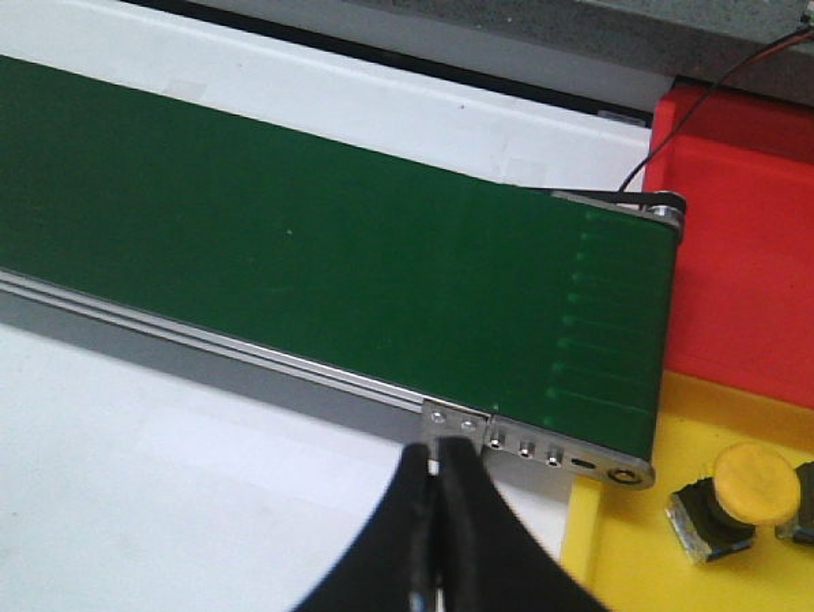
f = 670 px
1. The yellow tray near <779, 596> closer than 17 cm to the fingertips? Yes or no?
no
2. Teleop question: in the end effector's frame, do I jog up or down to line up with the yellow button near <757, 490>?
Go down.
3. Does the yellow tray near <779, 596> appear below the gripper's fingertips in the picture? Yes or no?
Yes.
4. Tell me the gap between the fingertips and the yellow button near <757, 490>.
Close to 9.4 in.
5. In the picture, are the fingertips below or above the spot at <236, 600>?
In the picture, the fingertips are above the spot at <236, 600>.
